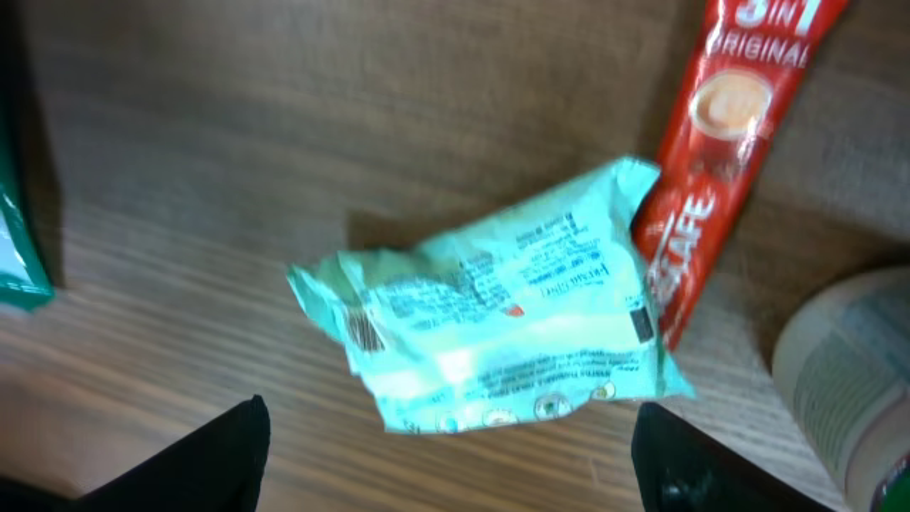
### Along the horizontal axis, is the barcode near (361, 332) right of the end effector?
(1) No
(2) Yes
(1)

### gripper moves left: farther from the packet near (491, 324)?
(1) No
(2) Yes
(2)

